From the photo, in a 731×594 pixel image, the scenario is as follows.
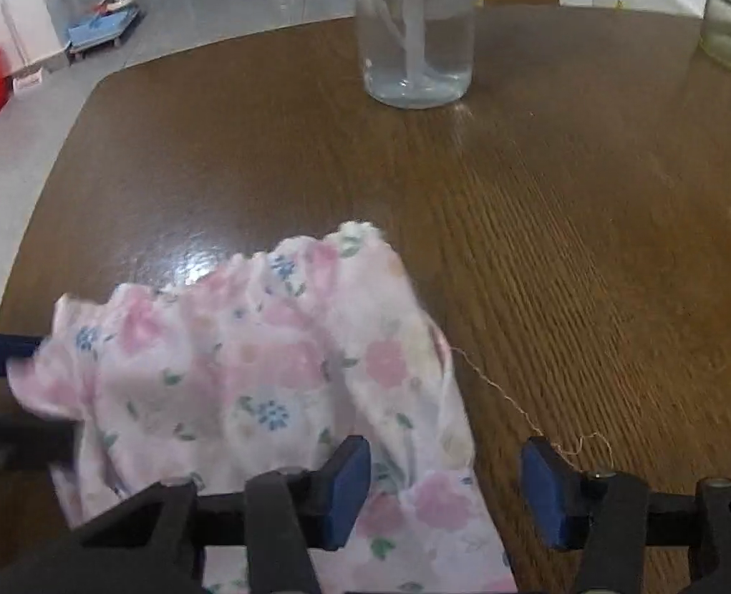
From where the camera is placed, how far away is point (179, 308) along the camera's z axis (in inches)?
7.05

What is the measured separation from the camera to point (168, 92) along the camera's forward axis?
344mm

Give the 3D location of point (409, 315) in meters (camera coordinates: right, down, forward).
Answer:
(0.014, 0.006, 0.173)

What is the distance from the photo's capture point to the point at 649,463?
0.16 metres

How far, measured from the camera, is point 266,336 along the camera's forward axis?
17.1 centimetres

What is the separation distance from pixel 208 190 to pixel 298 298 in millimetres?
127

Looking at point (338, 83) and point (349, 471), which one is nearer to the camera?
point (349, 471)

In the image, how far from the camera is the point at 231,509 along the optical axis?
8.5 cm

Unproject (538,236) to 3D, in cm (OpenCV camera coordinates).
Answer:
(7.6, -2.8, 22.8)

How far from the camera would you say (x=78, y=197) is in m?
0.29

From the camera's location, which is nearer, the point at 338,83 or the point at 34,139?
the point at 338,83

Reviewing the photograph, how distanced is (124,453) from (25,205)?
1554mm

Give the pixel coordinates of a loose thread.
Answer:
(505, 393)

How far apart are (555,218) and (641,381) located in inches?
3.48

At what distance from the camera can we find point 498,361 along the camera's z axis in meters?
0.20

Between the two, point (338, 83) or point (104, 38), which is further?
point (104, 38)

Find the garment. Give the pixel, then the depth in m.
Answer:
(260, 371), 0.167 m

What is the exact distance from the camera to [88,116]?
1.135ft

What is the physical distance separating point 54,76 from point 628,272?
240.6cm
